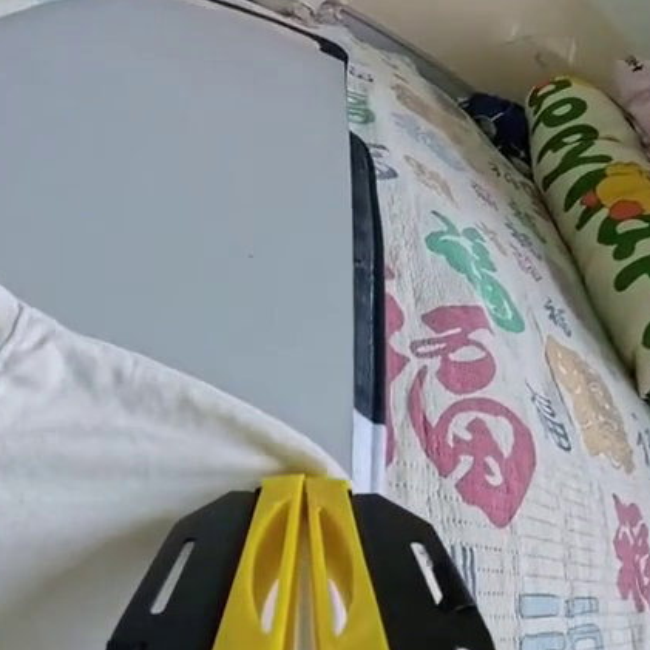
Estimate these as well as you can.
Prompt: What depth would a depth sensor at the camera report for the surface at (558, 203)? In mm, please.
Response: 1176 mm

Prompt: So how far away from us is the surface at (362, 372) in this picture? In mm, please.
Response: 307 mm

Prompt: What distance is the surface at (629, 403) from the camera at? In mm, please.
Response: 740 mm

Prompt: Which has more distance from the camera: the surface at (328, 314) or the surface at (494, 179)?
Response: The surface at (494, 179)

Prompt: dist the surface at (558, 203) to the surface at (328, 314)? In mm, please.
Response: 1134 mm

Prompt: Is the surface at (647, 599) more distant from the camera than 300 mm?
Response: Yes

